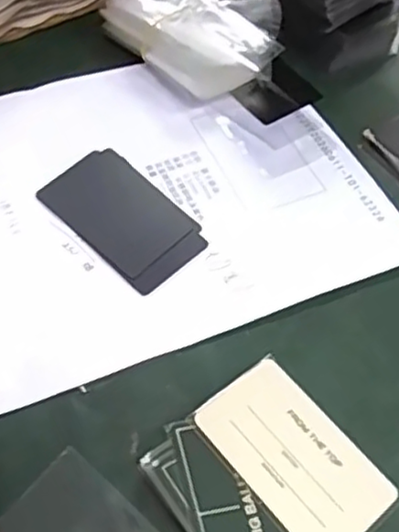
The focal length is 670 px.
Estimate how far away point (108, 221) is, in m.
0.398
